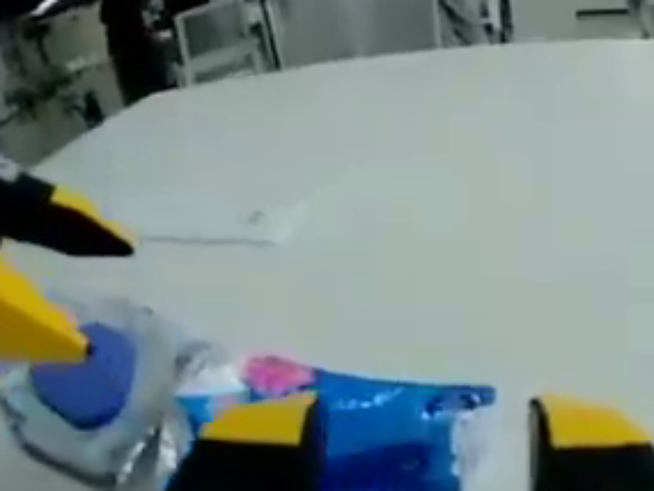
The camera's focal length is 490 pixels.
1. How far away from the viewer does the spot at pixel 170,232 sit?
~44.5 cm.
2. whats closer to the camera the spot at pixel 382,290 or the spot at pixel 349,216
The spot at pixel 382,290.
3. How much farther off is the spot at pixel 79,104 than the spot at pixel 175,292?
~404.9 cm.
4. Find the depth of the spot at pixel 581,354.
~21.3 cm.
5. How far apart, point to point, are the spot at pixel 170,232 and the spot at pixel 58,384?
~20.0 cm.
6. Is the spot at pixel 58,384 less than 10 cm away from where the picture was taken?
No.
